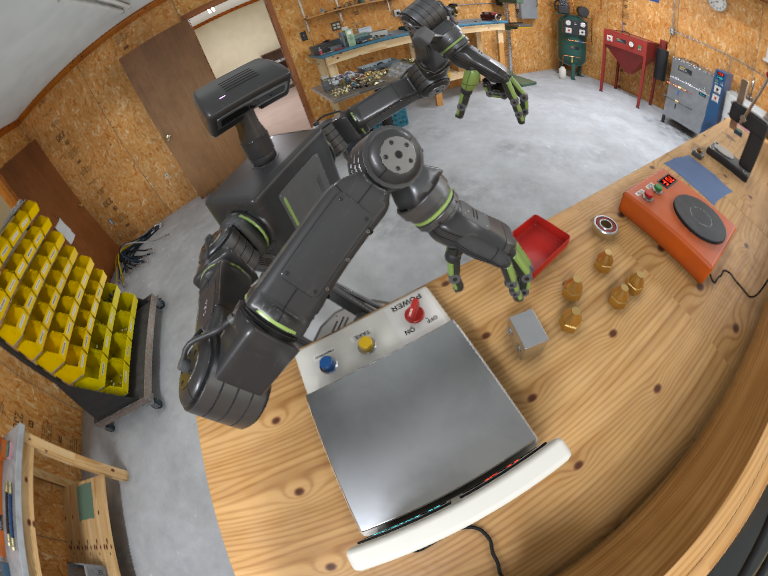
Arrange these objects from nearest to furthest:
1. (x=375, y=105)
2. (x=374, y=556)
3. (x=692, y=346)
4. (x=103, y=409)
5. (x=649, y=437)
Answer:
(x=374, y=556)
(x=649, y=437)
(x=692, y=346)
(x=375, y=105)
(x=103, y=409)

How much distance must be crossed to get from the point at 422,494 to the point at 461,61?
2.200 ft

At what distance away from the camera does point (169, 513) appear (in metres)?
1.15

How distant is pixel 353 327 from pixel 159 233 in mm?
3734

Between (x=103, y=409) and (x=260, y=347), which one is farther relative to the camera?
(x=103, y=409)

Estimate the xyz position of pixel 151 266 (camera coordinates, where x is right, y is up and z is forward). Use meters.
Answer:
(-2.491, 0.230, 2.658)

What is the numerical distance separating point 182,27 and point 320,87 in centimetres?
173.1

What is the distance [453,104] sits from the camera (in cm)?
332.2

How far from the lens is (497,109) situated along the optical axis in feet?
10.02

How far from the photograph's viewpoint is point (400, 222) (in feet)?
7.00

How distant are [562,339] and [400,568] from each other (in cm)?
49.7

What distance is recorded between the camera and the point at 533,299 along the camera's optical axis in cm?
58.5

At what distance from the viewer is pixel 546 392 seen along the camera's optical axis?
470mm

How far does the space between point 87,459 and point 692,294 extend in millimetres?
2819

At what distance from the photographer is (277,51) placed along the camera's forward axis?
17.491ft

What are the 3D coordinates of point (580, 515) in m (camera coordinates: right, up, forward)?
(0.313, -0.362, 0.326)

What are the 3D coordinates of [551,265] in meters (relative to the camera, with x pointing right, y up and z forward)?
(0.376, 0.050, 0.623)

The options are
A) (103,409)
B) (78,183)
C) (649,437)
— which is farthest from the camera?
(78,183)

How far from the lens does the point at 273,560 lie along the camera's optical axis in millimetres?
371

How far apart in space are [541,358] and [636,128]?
153.52 inches

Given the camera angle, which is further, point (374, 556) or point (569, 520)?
point (569, 520)

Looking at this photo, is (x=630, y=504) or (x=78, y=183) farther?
(x=78, y=183)

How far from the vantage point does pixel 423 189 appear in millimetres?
295
